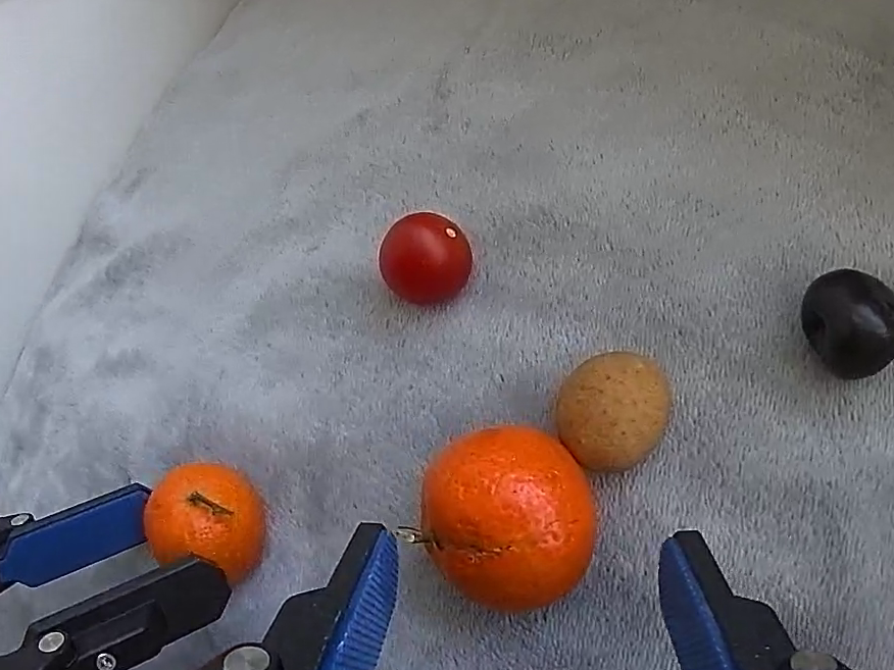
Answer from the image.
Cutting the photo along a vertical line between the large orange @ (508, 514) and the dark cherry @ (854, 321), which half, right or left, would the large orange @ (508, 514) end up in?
Left
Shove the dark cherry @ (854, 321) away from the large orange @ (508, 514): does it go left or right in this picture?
Right
